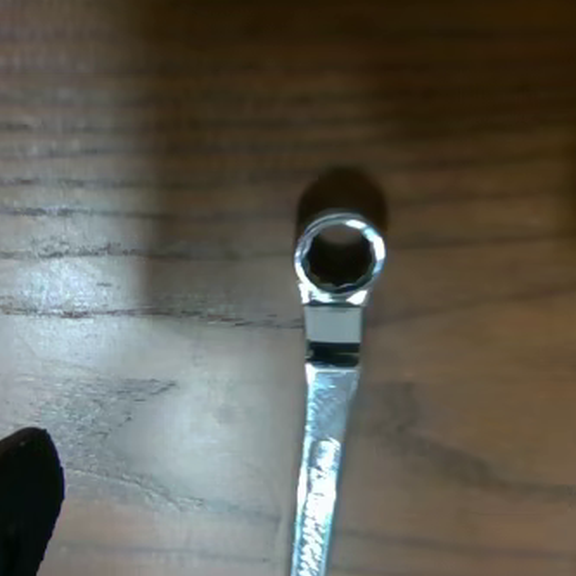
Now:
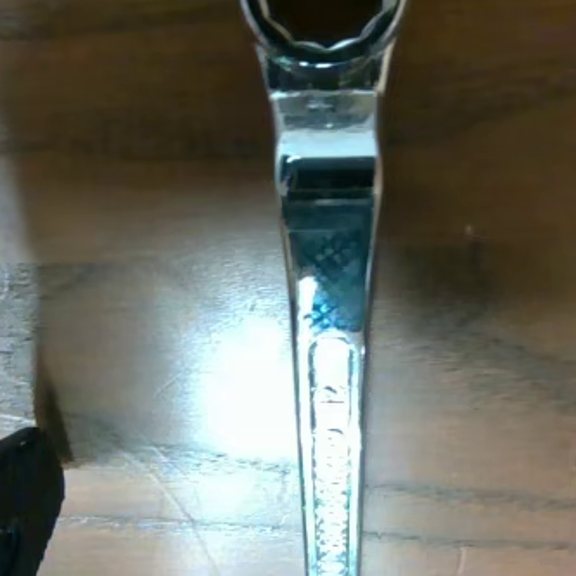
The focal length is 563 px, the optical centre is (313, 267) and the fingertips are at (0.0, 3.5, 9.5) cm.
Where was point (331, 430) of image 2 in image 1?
[316, 494]
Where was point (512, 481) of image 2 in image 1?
[430, 532]
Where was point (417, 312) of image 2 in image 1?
[373, 421]
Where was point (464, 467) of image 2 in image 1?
[398, 522]
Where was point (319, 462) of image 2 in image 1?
[307, 515]
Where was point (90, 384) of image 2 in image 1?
[155, 456]
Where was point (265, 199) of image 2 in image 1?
[285, 350]
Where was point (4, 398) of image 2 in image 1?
[94, 463]
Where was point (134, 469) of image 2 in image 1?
[174, 514]
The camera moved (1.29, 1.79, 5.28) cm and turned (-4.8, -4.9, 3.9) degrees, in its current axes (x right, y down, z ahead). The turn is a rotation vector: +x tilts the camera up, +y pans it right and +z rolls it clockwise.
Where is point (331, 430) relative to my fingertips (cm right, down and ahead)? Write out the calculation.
Match in image 1: (316, 494)
Lens distortion: small
With the camera's turn undone = (316, 494) rotated by (4.8, 4.9, -3.9) degrees = (377, 440)
Parallax in x = 377 - 331 = 46 px
Pixels from centre = 377 - 313 = 64 px
Depth = (focal length * move right - pixels from centre * move ahead) / parallax = (563 * 1.29 - 64 * 5.28) / 46 = (726.27 - 337.92) / 46 = 388.35 / 46 = 8.4 cm
Right of the camera = (x - centre x) * depth / focal length = (331 - 313) * 8.4 / 563 = 0.3 cm
Down from the camera = (y - centre y) * depth / focal length = (430 - 267) * 8.4 / 563 = 2.4 cm
Offset = (right, down, depth) - fingertips = (0.3, 2.4, 8.4) - (0.0, 3.5, 9.5) = (0.3, -1.1, -1.1) cm
Between the fingers? maybe
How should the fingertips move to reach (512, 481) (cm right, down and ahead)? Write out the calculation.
Match in image 1: (430, 532)
Lens distortion: small
With the camera's turn undone = (430, 532) rotated by (4.8, 4.9, -3.9) degrees = (492, 472)
Parallax in x = 492 - 512 = -20 px
Pixels from centre = 492 - 313 = 179 px
Depth = (focal length * move right - pixels from centre * move ahead) / parallax = (563 * 1.29 - 179 * 5.28) / (-20) = (726.27 - 945.12) / (-20) = -218.85 / (-20) = 10.9 cm
Right of the camera = (x - centre x) * depth / focal length = (512 - 313) * 10.9 / 563 = 3.9 cm
Down from the camera = (y - centre y) * depth / focal length = (481 - 267) * 10.9 / 563 = 4.1 cm
Offset = (right, down, depth) - fingertips = (3.9, 4.1, 10.9) - (0.0, 3.5, 9.5) = (3.9, 0.6, 1.4) cm
Between the fingers? maybe
